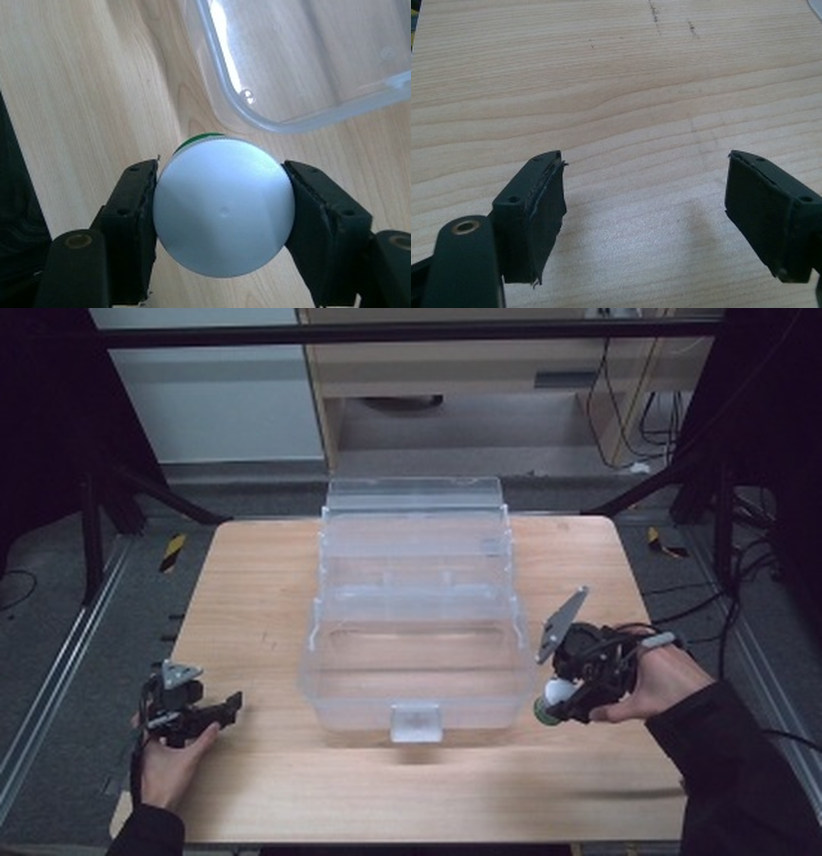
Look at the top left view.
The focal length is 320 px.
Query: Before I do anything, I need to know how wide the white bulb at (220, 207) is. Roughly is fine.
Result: 4 cm.
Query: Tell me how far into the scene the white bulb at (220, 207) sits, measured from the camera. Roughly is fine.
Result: 8 cm.
